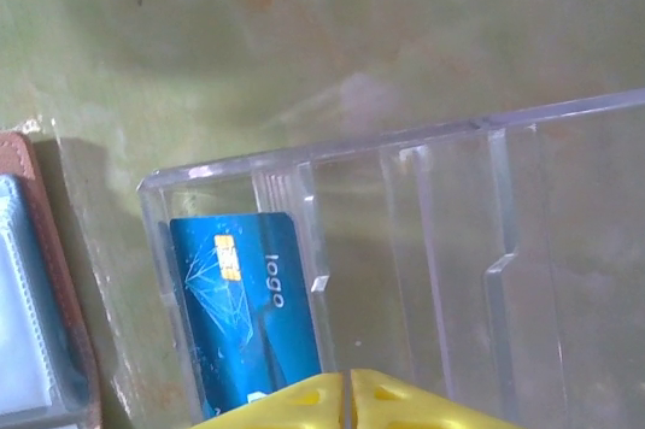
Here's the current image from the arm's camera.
the blue credit card located at (247, 316) offset from the gripper tips along pointing direction:
0.02 metres
side shift to align with the card holder located at (15, 377):
Left by 0.09 metres
the card holder located at (15, 377) camera depth:
0.13 metres
jaw alignment to the blue credit card located at (247, 316):
Left by 0.02 metres, up by 0.00 metres
